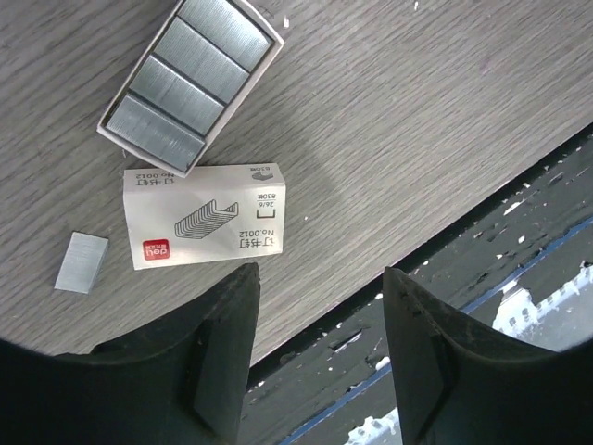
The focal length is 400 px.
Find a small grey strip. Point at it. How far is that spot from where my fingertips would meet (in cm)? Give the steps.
Where the fingertips would meet: at (317, 272), depth ≈ 14.9 cm
Small grey strip: at (185, 50), depth ≈ 12.0 cm
Forward = object depth - fingertip depth = 12.0 - 14.9 = -2.9 cm
Right of the fingertips ≈ -3.9 cm
Down from the fingertips ≈ -7.1 cm
Distance = sqrt(forward^2 + right^2 + down^2) = sqrt((-2.9)^2 + (-3.9)^2 + (-7.1)^2) = 8.6 cm
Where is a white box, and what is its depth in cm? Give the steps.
Pixel: (204, 217)
Opposite edges: (127, 220), (284, 210)
Apparent span = sqrt((284 - 127)^2 + (220 - 210)^2) = 157 px
Physical span ≈ 5.3 cm
Distance = focal length * physical span / apparent span = 400 * 5.3 / 157 = 13.5 cm
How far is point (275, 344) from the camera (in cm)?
21.2
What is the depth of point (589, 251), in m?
0.274
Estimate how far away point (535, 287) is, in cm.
27.2
